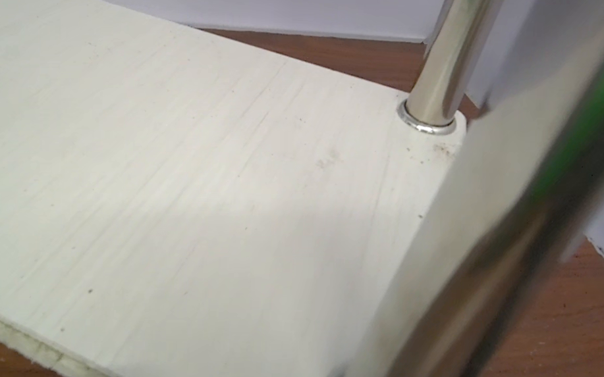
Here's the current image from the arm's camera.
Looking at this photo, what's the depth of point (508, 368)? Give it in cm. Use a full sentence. The distance between the lens and point (508, 368) is 23.4 centimeters.
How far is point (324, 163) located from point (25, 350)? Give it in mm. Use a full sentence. Taking depth into account, point (324, 163) and point (25, 350) are 137 millimeters apart.
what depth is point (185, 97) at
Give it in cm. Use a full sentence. The z-distance from the camera to point (185, 97) is 22.4 centimeters.
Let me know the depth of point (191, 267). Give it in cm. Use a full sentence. In camera coordinates, point (191, 267) has a depth of 15.0 centimeters.
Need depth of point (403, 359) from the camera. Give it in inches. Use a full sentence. The camera sees point (403, 359) at a depth of 3.8 inches.
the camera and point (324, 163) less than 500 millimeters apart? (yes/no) Yes
